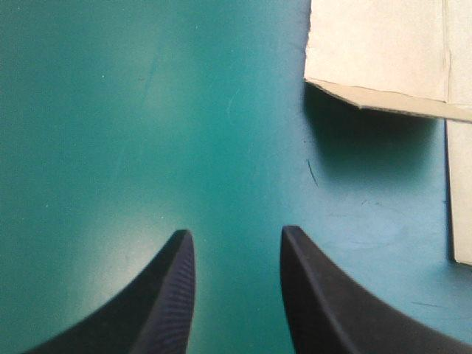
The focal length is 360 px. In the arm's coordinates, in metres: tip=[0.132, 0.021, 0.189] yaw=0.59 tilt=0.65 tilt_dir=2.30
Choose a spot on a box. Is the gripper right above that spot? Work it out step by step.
Box: pixel (380, 52)
Spot straight below the gripper: (257, 258)
Error right in the image: about 0.094 m
Error up in the image: about 0.139 m
Image right, in the arm's axes = (cos(yaw), sin(yaw)) = (cos(0.59), sin(0.59)) = (0.831, 0.556)
Image up, in the arm's axes = (-sin(yaw), cos(yaw)) = (-0.556, 0.831)
Move = error right * image right + error up * image up = 0.094 * (0.831, 0.556) + 0.139 * (-0.556, 0.831) = (0.001, 0.168) m
Target = tip + move = (0.132, 0.021) + (0.001, 0.168) = (0.133, 0.189) m
Distance to move = sqrt(0.001^2 + 0.168^2) = 0.168 m
Lined up (within 0.02 m)? 0.168 >= 0.02, so no
